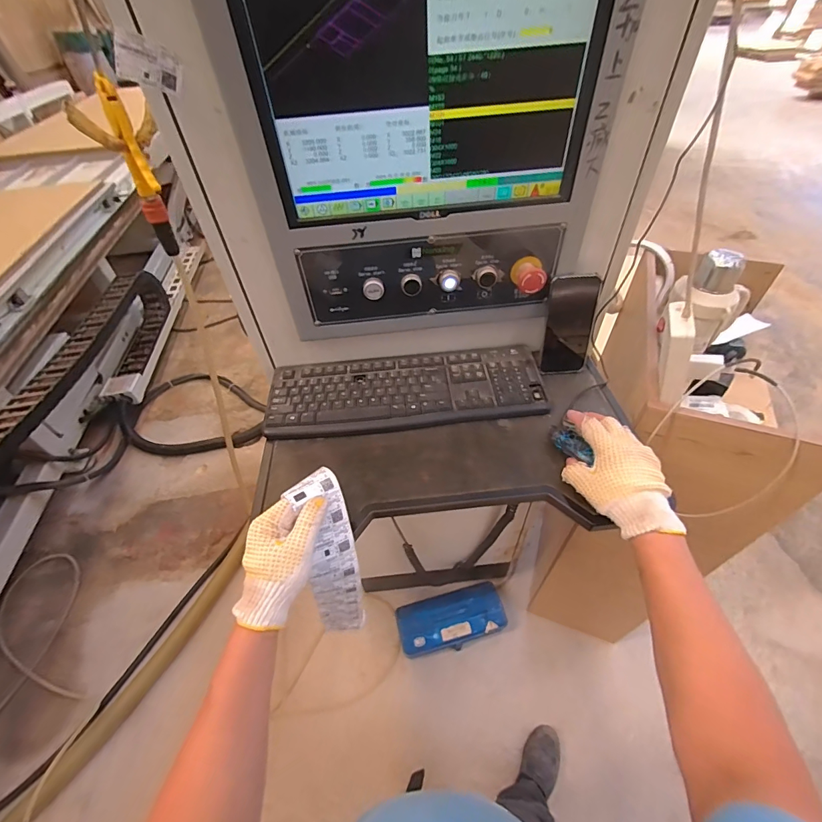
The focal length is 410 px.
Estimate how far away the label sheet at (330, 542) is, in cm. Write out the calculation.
Edges: (308, 475), (356, 629)
True size ≈ 21.5 cm
Size in pixels = √((356 - 308)² + (629 - 475)²) = 161 px
Depth = focal length · true size / size in pixels = 410 · 21.5 / 161 = 54.8 cm
